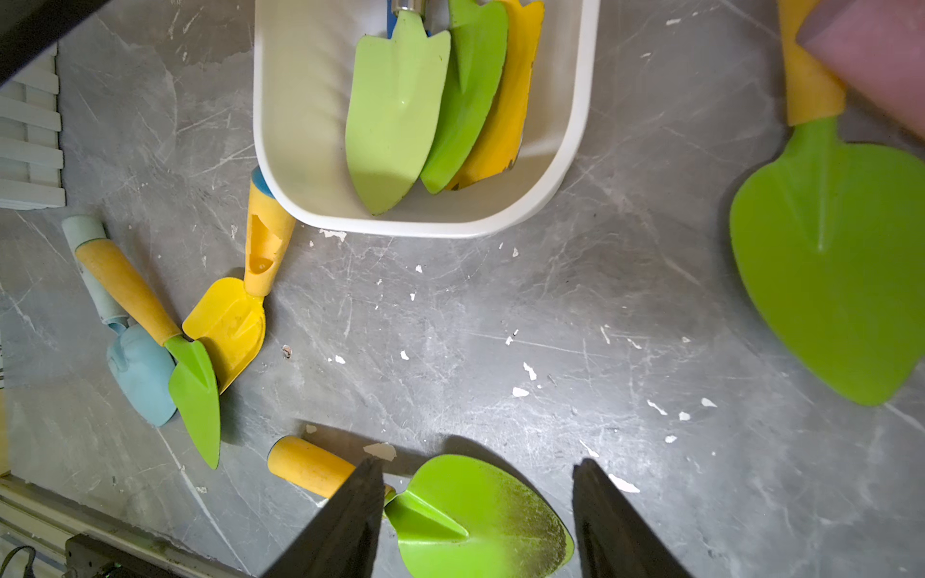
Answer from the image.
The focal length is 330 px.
1. What 3D move, in the hand's own frame, puts the fingertips on the wooden handle at (x=271, y=223)? Report lengths in cm. Format: JSON Count right and down and forward as positive.
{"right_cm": -11.4, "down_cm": -3.6, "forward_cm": 11.9}
2. Operator question: how far should I jog the arm left/right and up/down to center on the white storage box at (x=306, y=34)? Report lengths in cm. Format: JSON Use signs: + is right and down.
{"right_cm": -9.2, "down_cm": -12.6}
3. Find the left/right offset of the yellow handle at (x=98, y=254) relative to the tips of the gripper. Report lengths in cm. Format: JSON Count right as positive.
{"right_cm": -31.8}
4. Camera-to-yellow handle at (x=98, y=254) range? Report lengths in cm. Format: JSON
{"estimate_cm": 27.7}
5. how far ahead of the gripper tips is the white storage box at (x=306, y=34) along its axis
Report lengths in cm. Format: JSON
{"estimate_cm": 15.9}
